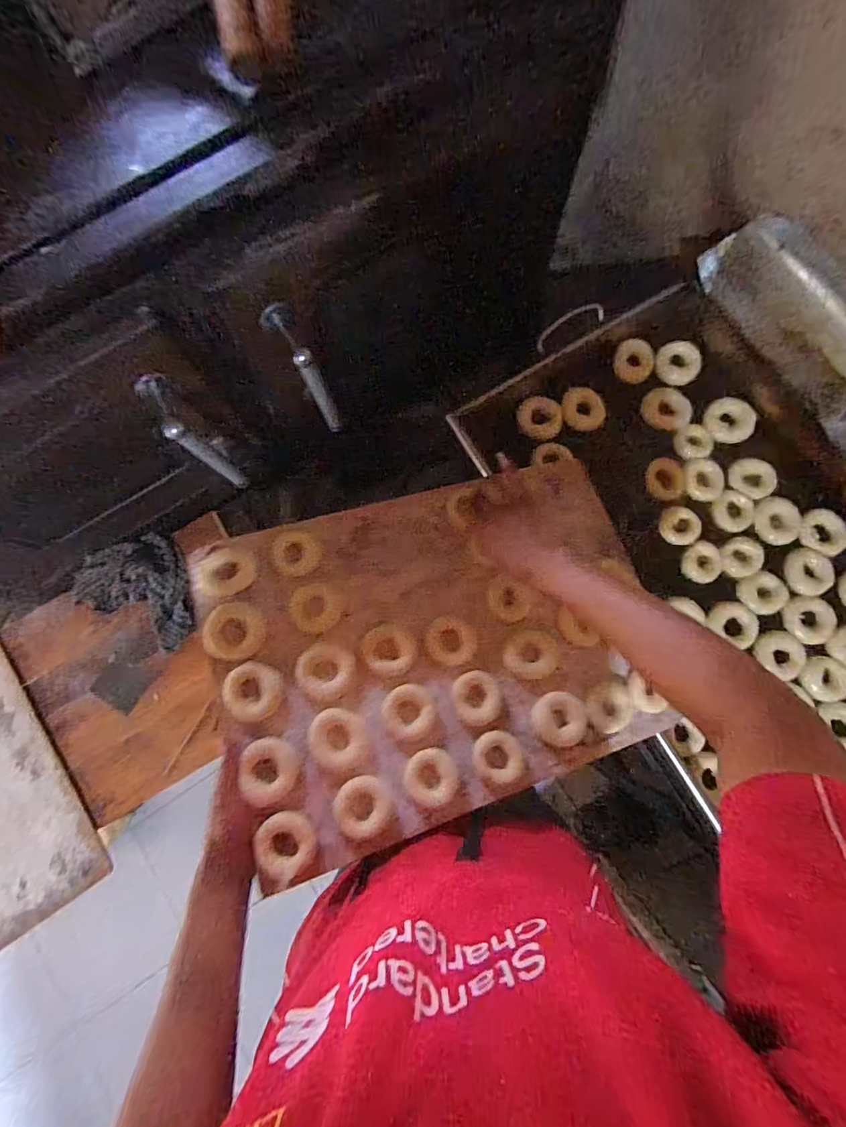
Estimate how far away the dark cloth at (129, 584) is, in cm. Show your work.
Edge pixels: (81, 566), (195, 628)
Real size ≈ 26.5 cm
Size in pixels = √((195 - 81)² + (628 - 566)²) = 130 px
Focal length ≈ 470 px
Distance from the camera = focal length · real size / size in pixels = 470 · 26.5 / 130 = 95.8 cm
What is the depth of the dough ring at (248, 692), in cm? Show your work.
Edge pixels: (221, 693), (283, 693)
Real size ≈ 7.7 cm
Size in pixels = 283 - 221 = 62 px
Distance from the camera = focal length · real size / size in pixels = 470 · 7.7 / 62 = 58.4 cm
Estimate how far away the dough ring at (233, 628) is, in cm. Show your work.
Edge pixels: (201, 631), (266, 631)
Real size ≈ 8.3 cm
Size in pixels = 266 - 201 = 65 px
Distance from the camera = focal length · real size / size in pixels = 470 · 8.3 / 65 = 60.0 cm
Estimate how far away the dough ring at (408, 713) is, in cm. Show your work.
Edge pixels: (410, 683), (410, 743)
Real size ≈ 7.8 cm
Size in pixels = 743 - 683 = 60 px
Distance from the camera = focal length · real size / size in pixels = 470 · 7.8 / 60 = 61.1 cm
